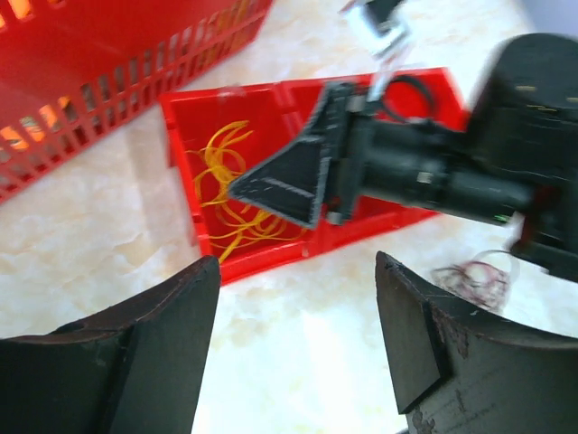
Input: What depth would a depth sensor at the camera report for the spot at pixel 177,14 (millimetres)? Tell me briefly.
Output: 284 mm from the camera.
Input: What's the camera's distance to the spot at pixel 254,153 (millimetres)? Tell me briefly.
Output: 413 mm from the camera.
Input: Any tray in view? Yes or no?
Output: yes
